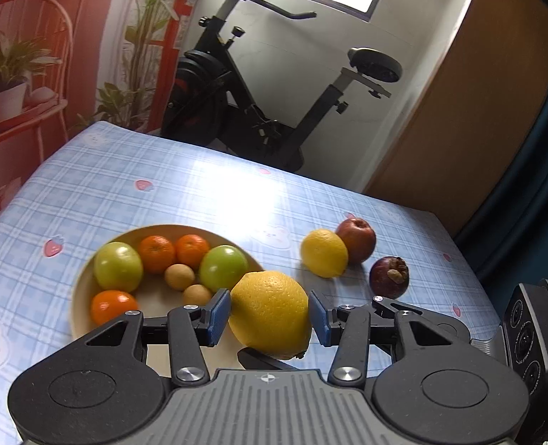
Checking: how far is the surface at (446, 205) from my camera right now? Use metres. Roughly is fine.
Roughly 0.59 m.
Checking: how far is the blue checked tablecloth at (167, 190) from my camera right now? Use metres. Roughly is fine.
Roughly 0.32 m.
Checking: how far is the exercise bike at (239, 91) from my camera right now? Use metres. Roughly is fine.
Roughly 0.89 m.
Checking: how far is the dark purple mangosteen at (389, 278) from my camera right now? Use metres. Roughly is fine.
Roughly 0.29 m.
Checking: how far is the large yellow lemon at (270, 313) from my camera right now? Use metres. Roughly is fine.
Roughly 0.13 m.
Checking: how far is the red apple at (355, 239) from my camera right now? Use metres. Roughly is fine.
Roughly 0.31 m.
